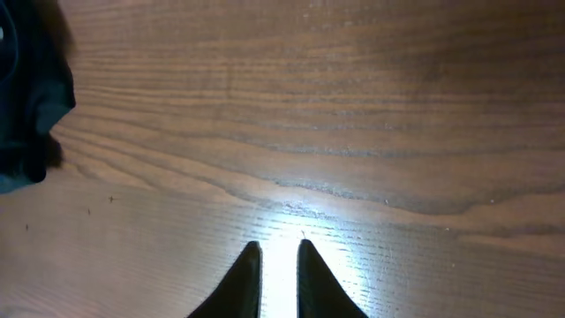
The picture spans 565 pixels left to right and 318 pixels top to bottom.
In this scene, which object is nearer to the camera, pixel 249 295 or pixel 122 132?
pixel 249 295

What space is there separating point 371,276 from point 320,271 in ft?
0.50

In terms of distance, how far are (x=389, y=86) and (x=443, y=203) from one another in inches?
3.21

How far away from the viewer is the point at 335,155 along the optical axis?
0.656 feet

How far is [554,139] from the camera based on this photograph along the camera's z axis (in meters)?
0.16

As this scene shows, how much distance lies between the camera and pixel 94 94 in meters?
0.27

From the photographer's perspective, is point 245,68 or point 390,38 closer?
point 390,38

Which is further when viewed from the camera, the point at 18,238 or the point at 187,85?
the point at 18,238

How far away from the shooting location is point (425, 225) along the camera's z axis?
18.5cm

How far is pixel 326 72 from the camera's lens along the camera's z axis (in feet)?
0.64

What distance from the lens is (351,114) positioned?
192mm

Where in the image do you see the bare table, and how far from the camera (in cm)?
(354, 132), 19.3 cm

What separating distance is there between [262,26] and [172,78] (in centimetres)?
8.9

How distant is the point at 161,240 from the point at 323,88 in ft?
0.66

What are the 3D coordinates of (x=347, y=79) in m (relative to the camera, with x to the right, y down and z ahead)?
(0.045, -0.052, 0.191)

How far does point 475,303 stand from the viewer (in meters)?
0.18

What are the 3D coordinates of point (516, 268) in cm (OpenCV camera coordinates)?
(14.2, 6.6, 16.9)

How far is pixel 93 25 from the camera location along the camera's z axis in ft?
0.87
